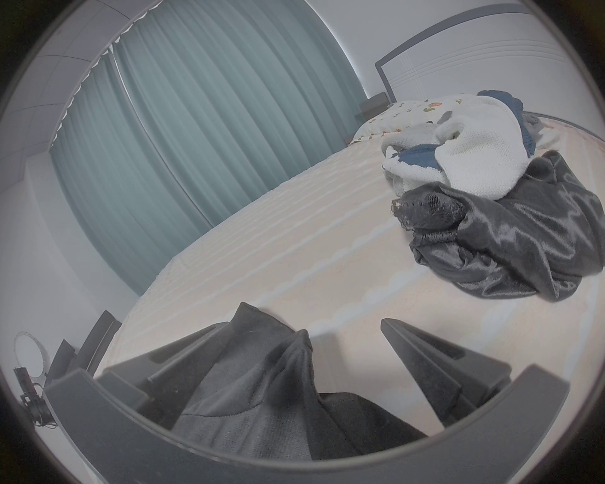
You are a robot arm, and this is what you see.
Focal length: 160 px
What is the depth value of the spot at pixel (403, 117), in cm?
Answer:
47.9 cm
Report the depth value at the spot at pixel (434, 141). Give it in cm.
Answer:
15.0 cm
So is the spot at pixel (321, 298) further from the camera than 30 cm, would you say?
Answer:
no
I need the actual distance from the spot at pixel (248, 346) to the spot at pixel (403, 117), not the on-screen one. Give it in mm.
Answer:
811 mm
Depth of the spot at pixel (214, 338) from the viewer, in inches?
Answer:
2.9 in
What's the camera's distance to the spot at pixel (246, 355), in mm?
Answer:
119 mm
